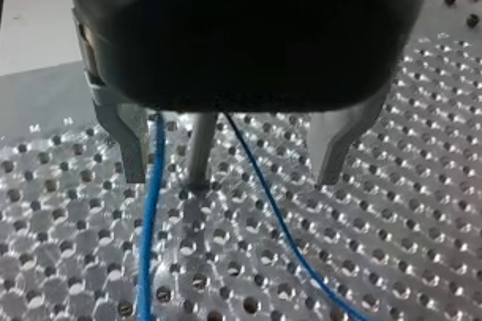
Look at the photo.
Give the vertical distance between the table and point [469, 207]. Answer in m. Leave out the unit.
0.000

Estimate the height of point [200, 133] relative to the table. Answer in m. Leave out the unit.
0.047

